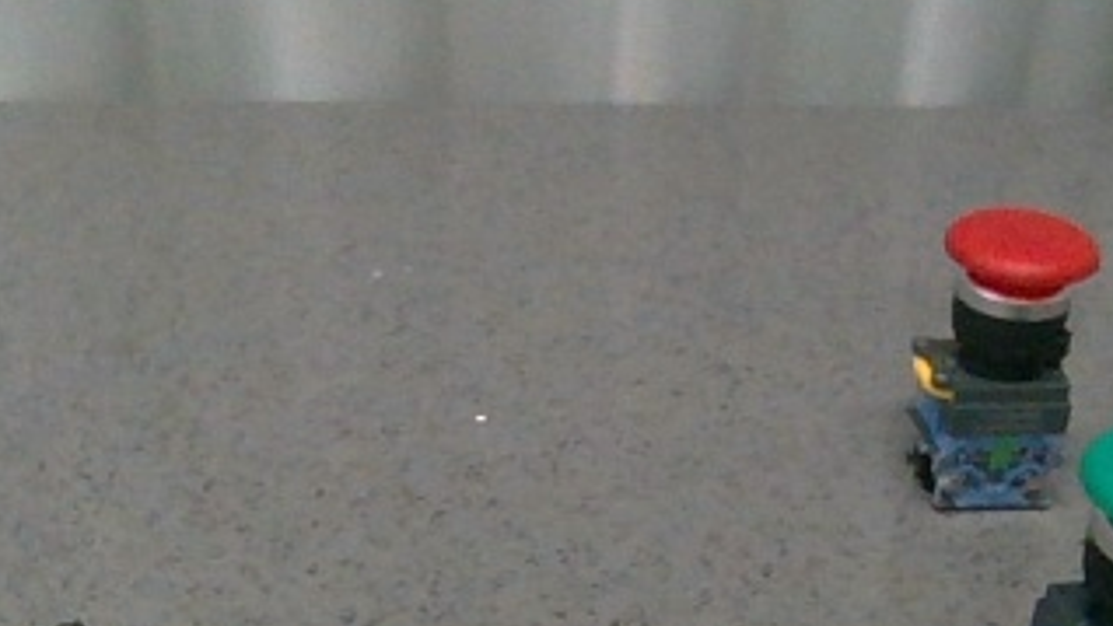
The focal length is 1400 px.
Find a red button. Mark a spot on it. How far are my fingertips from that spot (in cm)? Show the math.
Where the fingertips would meet: at (665, 617), depth: about 10.2 cm
Red button: at (1020, 253), depth: about 34.7 cm
Ahead = object depth - fingertip depth = 34.7 - 10.2 = 24.5 cm
Right of the fingertips: about 11.3 cm
Down from the fingertips: about -4.6 cm
Straight-line distance = sqrt(ahead^2 + right^2 + down^2) = sqrt(24.5^2 + 11.3^2 + (-4.6)^2) = 27.4 cm
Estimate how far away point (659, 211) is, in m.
0.55
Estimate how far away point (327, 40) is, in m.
0.65
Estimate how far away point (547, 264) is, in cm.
51.0
